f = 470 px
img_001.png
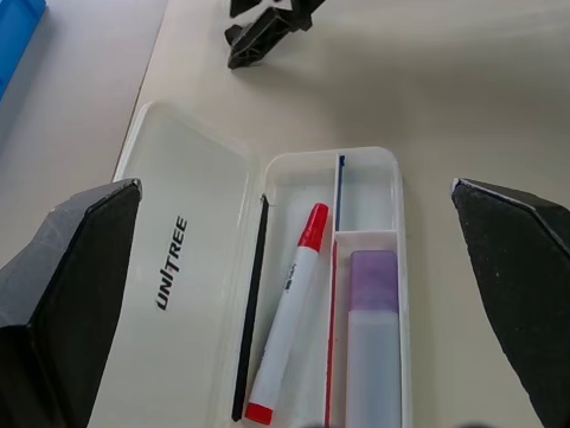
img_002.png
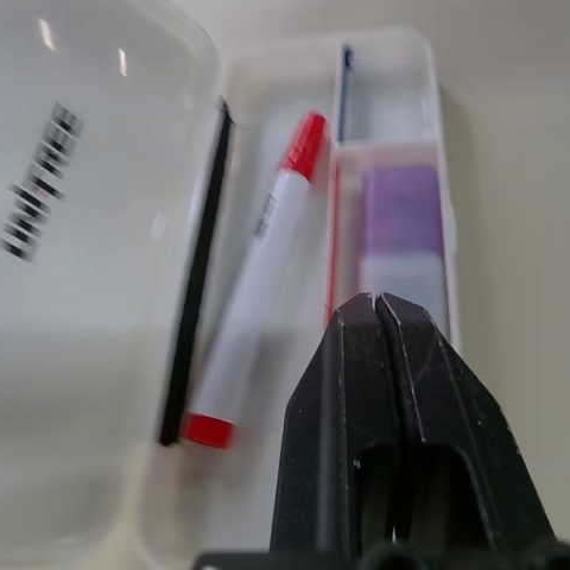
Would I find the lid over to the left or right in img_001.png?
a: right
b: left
b: left
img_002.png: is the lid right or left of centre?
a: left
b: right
a: left
